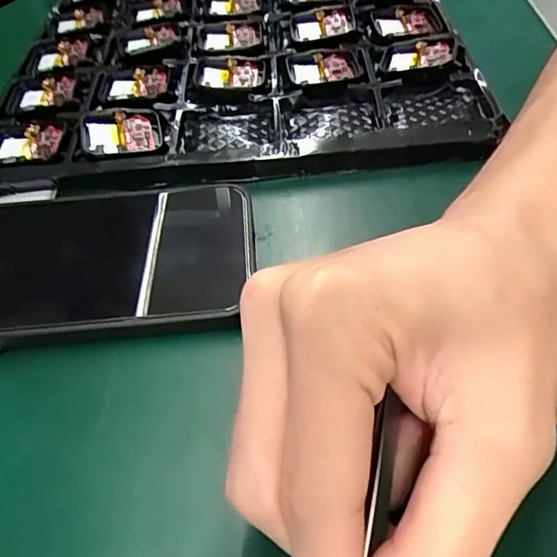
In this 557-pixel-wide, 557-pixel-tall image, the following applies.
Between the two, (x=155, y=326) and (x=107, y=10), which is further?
(x=107, y=10)

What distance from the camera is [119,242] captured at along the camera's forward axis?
246 mm

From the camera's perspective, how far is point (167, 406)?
0.199 metres

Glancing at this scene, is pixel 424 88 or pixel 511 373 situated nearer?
pixel 511 373

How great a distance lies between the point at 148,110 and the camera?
1.013 feet

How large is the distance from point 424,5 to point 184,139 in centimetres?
19.5

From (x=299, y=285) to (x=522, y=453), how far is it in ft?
0.217

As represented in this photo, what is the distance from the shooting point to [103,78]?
13.28 inches

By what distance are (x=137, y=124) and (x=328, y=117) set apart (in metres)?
0.107

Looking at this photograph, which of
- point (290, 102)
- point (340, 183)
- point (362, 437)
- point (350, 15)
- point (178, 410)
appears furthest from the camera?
point (350, 15)

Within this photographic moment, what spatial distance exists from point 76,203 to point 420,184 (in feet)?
0.562

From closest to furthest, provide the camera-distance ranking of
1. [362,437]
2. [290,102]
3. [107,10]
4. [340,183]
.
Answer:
[362,437] → [340,183] → [290,102] → [107,10]

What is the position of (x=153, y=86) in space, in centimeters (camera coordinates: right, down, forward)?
(-7.7, -11.8, 33.3)

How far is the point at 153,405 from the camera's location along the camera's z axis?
0.201 m

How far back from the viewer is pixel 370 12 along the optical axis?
0.362 metres

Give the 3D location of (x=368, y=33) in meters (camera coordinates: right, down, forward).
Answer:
(0.061, -0.164, 0.359)

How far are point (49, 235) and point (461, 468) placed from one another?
20.1 cm

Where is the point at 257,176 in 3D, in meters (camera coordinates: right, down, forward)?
(-0.011, -0.052, 0.277)

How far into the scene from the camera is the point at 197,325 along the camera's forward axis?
21.7 cm

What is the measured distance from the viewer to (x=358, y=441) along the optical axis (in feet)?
0.418

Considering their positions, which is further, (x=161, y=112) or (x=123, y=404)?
(x=161, y=112)

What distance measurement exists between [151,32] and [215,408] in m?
0.285

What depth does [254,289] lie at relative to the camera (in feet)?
0.504
